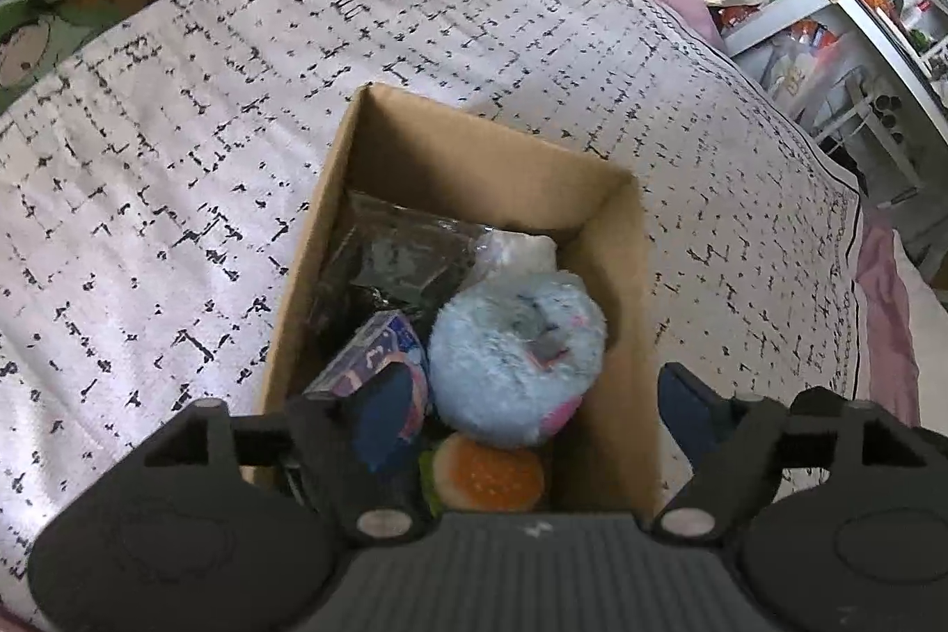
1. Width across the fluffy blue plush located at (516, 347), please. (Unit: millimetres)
74 millimetres
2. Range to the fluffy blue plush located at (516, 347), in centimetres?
20.8 centimetres
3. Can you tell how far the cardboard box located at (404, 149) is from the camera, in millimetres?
260 millimetres
